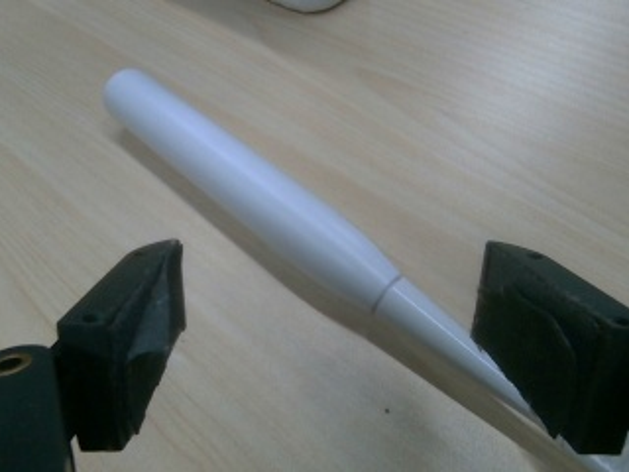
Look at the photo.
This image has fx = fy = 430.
Depth order question: does the spot at x=370, y=170 come after the spot at x=289, y=390 going away from the camera?

Yes

How far away does the spot at x=282, y=38 sit from the point where this was shot in metres?

0.240

Please tell me the depth of the spot at x=272, y=207 as seen from the camera. Report lengths in metres.

0.150

Estimate the real-world distance between the spot at x=370, y=170 and the spot at x=297, y=223. Report lengths in metres.

0.057

